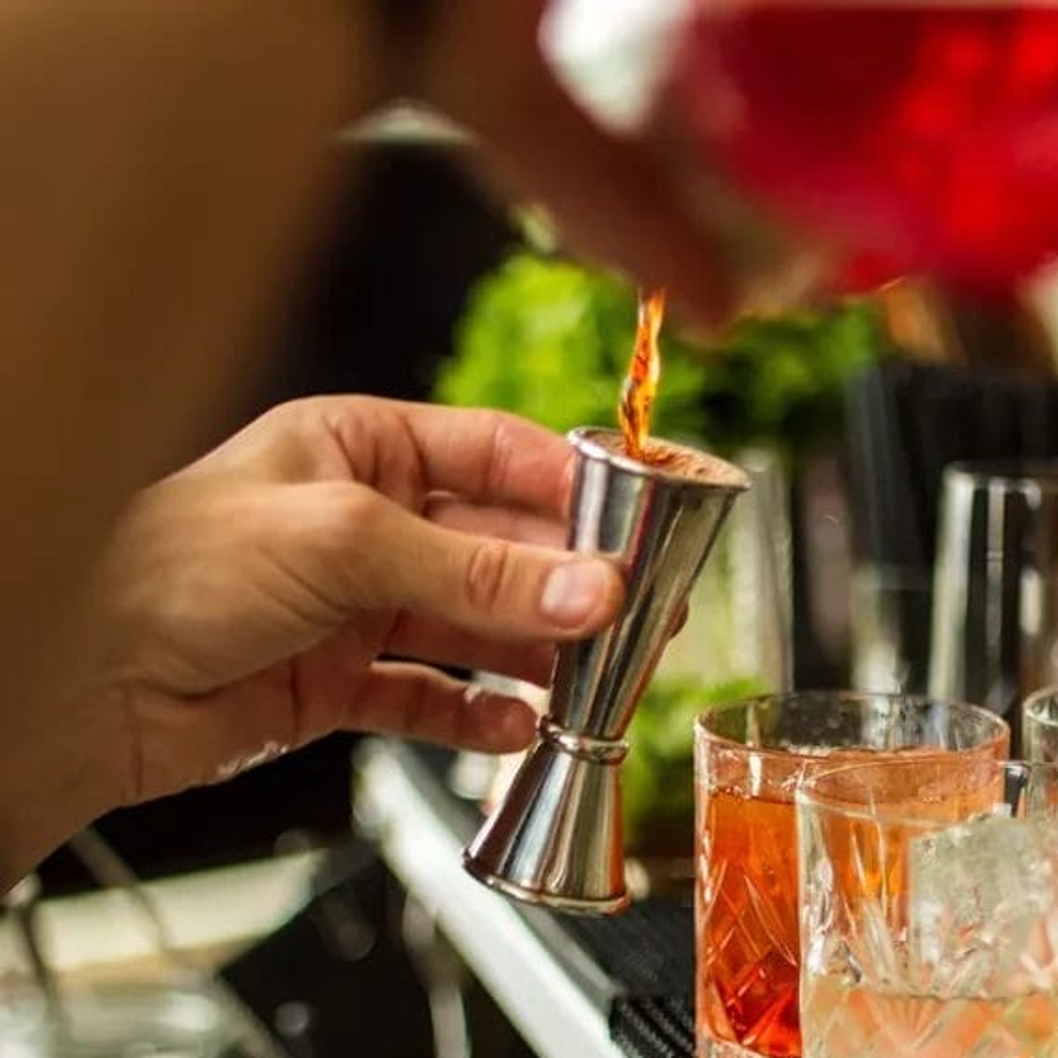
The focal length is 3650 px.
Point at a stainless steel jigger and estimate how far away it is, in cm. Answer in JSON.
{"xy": [603, 672], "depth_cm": 84.0}
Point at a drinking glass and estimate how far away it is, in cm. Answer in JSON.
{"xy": [971, 982], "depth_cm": 78.9}
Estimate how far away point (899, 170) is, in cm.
63.0
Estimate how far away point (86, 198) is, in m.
0.57
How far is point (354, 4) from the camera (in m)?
0.58
